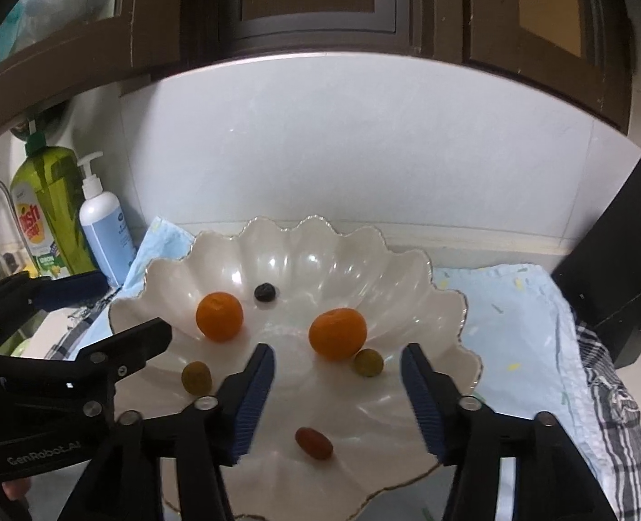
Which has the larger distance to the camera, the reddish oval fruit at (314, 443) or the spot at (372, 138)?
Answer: It's the spot at (372, 138).
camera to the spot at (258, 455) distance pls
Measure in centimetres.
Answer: 14.9 cm or so.
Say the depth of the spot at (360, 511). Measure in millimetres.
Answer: Roughly 85 mm.
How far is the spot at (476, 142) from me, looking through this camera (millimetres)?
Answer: Close to 245 mm.
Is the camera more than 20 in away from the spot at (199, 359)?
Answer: no
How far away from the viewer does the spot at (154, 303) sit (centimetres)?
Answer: About 22.8 cm from the camera.
